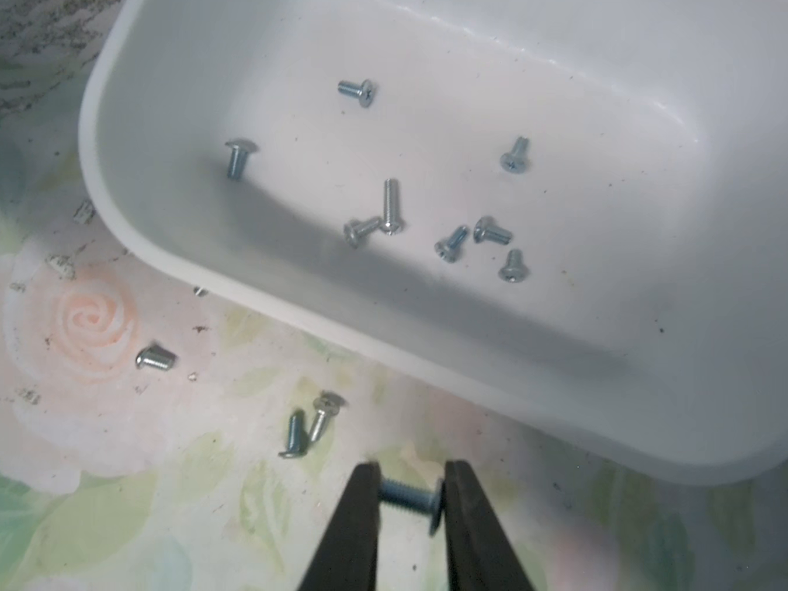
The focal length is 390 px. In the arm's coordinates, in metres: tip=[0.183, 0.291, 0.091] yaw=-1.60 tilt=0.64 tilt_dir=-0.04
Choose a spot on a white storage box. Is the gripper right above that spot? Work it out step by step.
White storage box: pixel (97, 90)
Where the gripper would land: (400, 407)
Offset right in the image ≈ -0.093 m
Offset up in the image ≈ 0.099 m
Image right, in the arm's axes = (cos(yaw), sin(yaw)) = (cos(-1.60), sin(-1.60)) = (-0.029, -1.000)
Image up, in the arm's axes = (-sin(yaw), cos(yaw)) = (1.000, -0.029)
Move = offset right · image right + offset up · image up = -0.093 · (-0.029, -1.000) + 0.099 · (1.000, -0.029) = (0.102, 0.090) m
New position = tip + move = (0.183, 0.291) + (0.102, 0.090) = (0.285, 0.381) m
Length of the move = √(0.102² + 0.090²) = 0.136 m
Lined up (within 0.02 m)? 0.136 ≥ 0.02, so no
